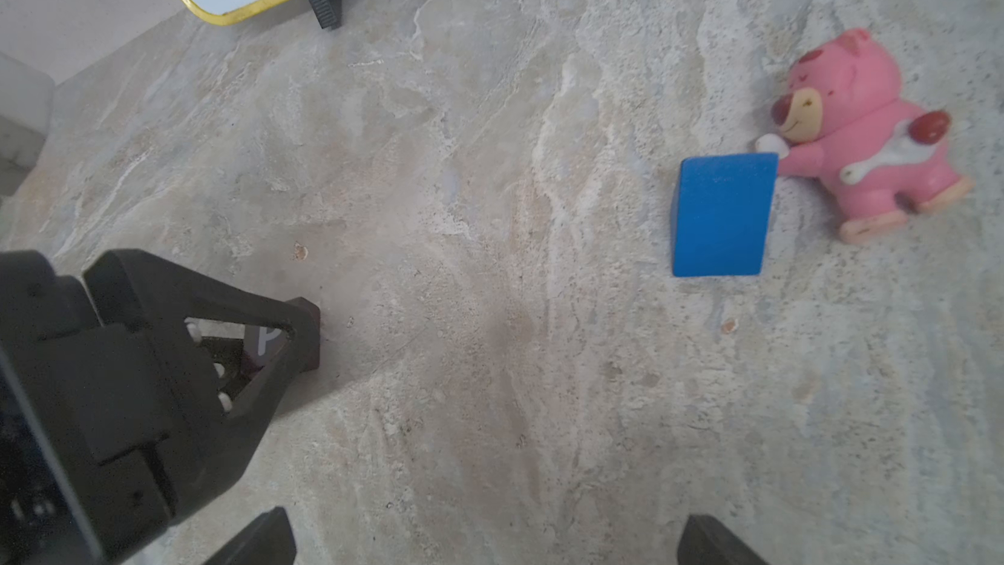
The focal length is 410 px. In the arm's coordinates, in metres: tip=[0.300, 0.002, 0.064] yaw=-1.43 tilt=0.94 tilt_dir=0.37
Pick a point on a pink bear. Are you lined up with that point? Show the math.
Pink bear: pixel (864, 134)
Where the gripper would land, going straight down: (533, 525)
Gap right in the image ~ 0.120 m
Gap up in the image ~ 0.109 m
Image right, in the arm's axes = (cos(yaw), sin(yaw)) = (cos(-1.43), sin(-1.43)) = (0.140, -0.990)
Image up, in the arm's axes = (-sin(yaw), cos(yaw)) = (0.990, 0.140)
Move = gap right * image right + gap up * image up = 0.120 * (0.140, -0.990) + 0.109 * (0.990, 0.140) = (0.125, -0.104) m
Target = tip + move = (0.300, 0.002) + (0.125, -0.104) = (0.425, -0.102) m
Distance to move = sqrt(0.125**2 + (-0.104)**2) = 0.163 m
Lined up (within 0.02 m)? 0.163 >= 0.02, so no
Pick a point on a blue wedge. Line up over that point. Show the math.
Blue wedge: pixel (722, 213)
Where the gripper would land, going straight down: (533, 525)
Gap right in the image ~ 0.077 m
Gap up in the image ~ 0.096 m
Image right, in the arm's axes = (cos(yaw), sin(yaw)) = (cos(-1.43), sin(-1.43)) = (0.140, -0.990)
Image up, in the arm's axes = (-sin(yaw), cos(yaw)) = (0.990, 0.140)
Move = gap right * image right + gap up * image up = 0.077 * (0.140, -0.990) + 0.096 * (0.990, 0.140) = (0.106, -0.063) m
Target = tip + move = (0.300, 0.002) + (0.106, -0.063) = (0.406, -0.061) m
Distance to move = sqrt(0.106**2 + (-0.063)**2) = 0.123 m
Lined up before the move (within 0.02 m)? 0.123 >= 0.02, so no
